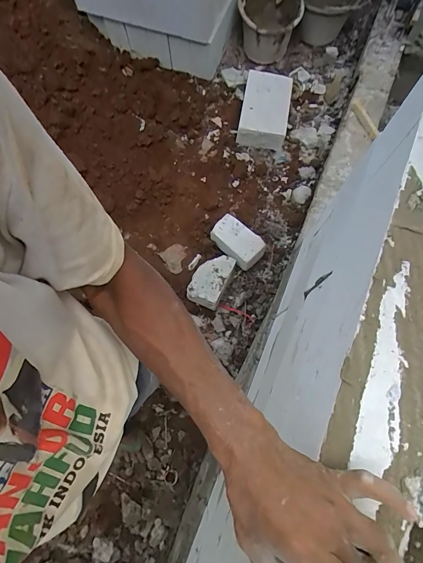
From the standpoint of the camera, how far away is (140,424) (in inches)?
51.93

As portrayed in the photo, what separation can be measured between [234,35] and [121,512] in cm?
234.6

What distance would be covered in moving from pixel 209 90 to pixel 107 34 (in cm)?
63.9

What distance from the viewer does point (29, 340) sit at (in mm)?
290

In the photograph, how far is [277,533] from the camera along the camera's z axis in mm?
273

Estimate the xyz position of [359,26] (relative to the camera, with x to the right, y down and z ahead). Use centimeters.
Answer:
(75.7, -130.3, 180.6)

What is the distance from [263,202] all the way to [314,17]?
3.164 feet

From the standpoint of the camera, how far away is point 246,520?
0.29m

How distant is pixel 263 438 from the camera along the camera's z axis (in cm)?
31.9

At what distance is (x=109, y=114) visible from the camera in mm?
1616

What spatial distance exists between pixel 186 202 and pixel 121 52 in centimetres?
103.0

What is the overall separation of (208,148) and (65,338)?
1451mm

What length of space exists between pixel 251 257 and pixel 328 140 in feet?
2.27

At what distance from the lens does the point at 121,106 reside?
1664 mm

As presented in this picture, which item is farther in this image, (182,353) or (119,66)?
(119,66)

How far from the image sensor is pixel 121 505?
1.29 meters

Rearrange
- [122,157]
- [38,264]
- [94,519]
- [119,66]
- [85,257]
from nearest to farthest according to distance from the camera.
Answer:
[38,264]
[85,257]
[94,519]
[122,157]
[119,66]

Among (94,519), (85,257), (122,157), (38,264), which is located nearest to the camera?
(38,264)

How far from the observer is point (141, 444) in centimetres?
128.8

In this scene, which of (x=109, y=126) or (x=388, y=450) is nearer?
(x=388, y=450)

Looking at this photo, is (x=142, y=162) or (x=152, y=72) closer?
(x=142, y=162)

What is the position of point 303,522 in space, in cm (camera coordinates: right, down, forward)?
(6.9, 18.3, 26.8)

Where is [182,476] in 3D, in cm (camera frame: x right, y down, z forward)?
(-10.7, 71.1, 129.2)
